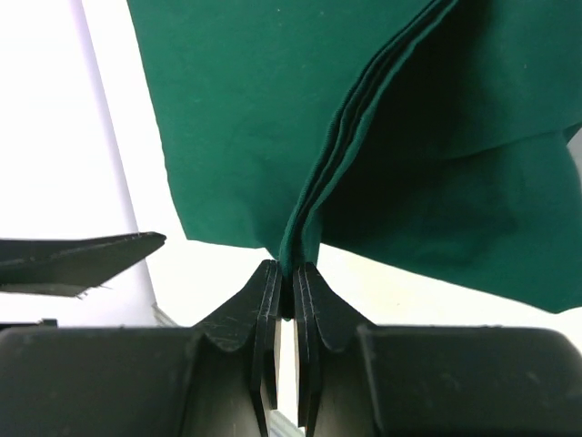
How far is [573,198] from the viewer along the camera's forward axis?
0.15m

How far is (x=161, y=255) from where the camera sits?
758 millimetres

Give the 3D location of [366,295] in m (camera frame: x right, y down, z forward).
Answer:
(0.073, 0.073, 0.337)

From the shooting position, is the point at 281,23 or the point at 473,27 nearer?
the point at 473,27

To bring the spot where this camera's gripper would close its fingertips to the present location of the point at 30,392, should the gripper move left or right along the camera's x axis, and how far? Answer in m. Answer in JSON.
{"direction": "left", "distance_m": 0.019}

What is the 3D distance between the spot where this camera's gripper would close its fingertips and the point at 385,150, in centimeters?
9.4

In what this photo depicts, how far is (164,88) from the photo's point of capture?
363 mm

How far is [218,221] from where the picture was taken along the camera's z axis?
0.34 meters

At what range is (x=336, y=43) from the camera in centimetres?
22.6

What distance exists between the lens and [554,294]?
6.31 inches

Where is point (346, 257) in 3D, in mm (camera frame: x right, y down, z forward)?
(55, 38, 341)

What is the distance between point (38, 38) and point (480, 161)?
0.78 metres

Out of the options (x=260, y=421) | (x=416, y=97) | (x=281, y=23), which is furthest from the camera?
(x=281, y=23)

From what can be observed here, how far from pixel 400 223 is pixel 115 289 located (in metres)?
0.78

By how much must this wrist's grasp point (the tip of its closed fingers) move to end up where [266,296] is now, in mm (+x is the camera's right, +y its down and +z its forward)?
(-3, 3, -50)

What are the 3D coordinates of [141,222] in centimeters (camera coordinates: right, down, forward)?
(-32.8, 1.2, 79.3)

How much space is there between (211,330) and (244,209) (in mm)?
234

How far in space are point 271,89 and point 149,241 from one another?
5.87 inches

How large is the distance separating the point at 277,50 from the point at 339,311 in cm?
22.6

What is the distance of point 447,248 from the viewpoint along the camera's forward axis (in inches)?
7.62

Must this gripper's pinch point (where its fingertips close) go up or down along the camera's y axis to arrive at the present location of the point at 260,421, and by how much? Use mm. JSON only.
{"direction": "down", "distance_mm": 22}

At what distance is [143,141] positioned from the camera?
0.64 metres

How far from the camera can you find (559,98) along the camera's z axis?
0.14 metres

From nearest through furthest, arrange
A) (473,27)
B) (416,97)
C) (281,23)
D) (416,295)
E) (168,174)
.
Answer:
1. (473,27)
2. (416,97)
3. (281,23)
4. (416,295)
5. (168,174)

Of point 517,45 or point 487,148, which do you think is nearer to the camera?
point 517,45

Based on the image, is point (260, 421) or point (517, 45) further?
point (517, 45)

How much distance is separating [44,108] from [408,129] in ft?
2.37
